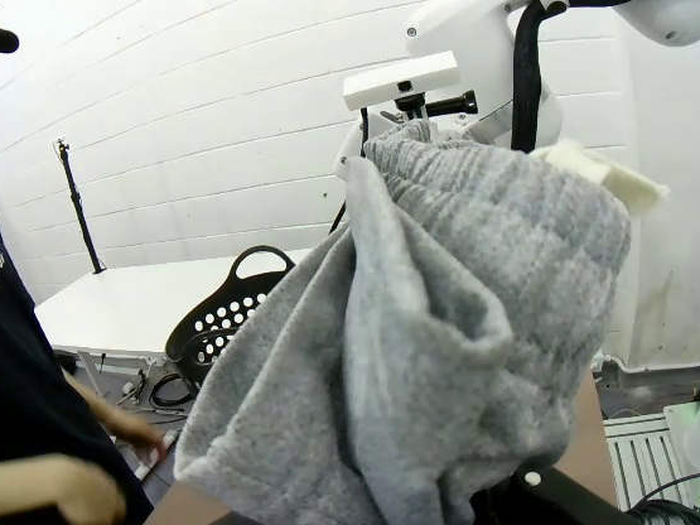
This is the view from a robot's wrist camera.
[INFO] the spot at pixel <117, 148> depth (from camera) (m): 2.0
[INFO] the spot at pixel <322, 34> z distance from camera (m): 1.6
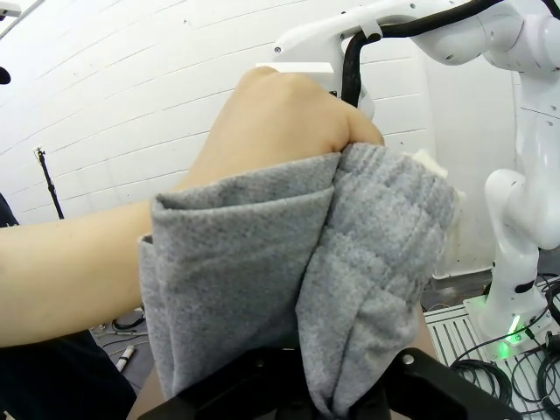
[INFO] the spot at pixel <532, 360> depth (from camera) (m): 0.5
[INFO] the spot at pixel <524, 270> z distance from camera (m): 0.5
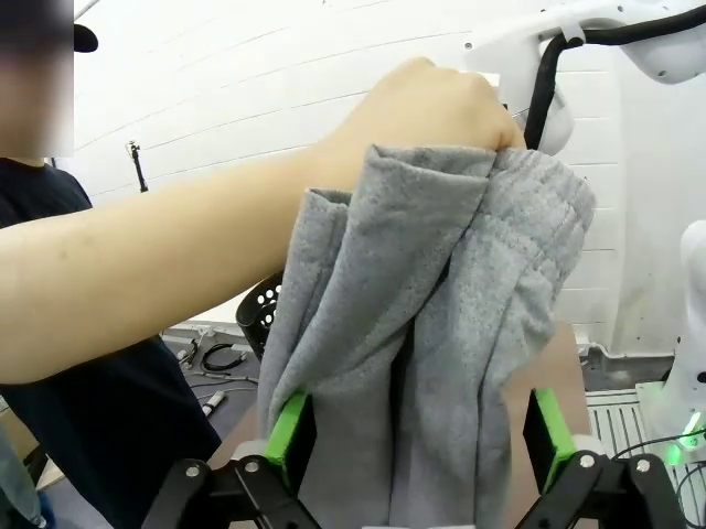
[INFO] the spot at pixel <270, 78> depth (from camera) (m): 1.8
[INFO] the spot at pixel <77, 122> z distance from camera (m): 2.3
